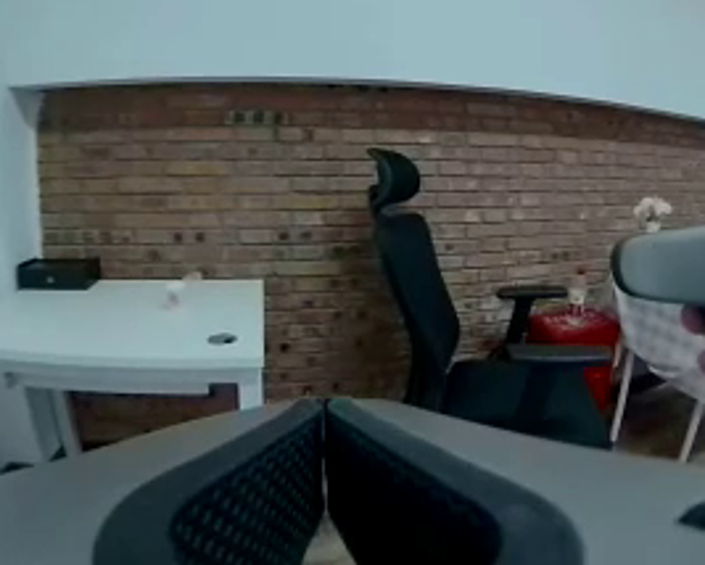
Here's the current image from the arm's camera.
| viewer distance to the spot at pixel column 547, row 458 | 3.1 inches |
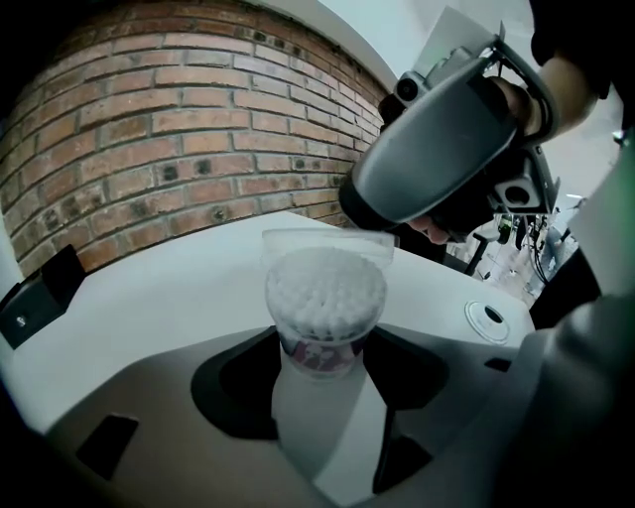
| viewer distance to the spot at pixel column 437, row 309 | 5.3 inches |
